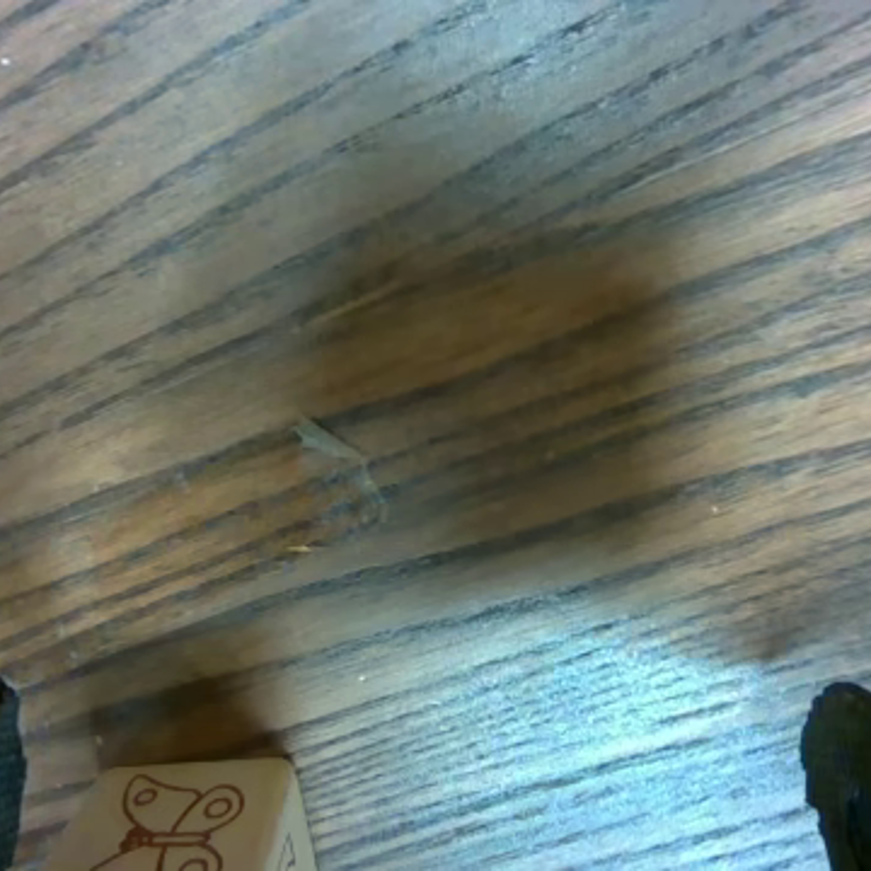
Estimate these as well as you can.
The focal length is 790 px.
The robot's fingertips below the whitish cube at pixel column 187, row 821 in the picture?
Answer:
No.
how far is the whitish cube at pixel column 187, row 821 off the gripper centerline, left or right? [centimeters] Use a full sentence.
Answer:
The lateral offset of the whitish cube at pixel column 187, row 821 from the gripper fingertips is 3.2 cm left.
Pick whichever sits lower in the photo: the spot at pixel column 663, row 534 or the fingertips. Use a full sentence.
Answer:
In the photo, the fingertips appear lower than the spot at pixel column 663, row 534.
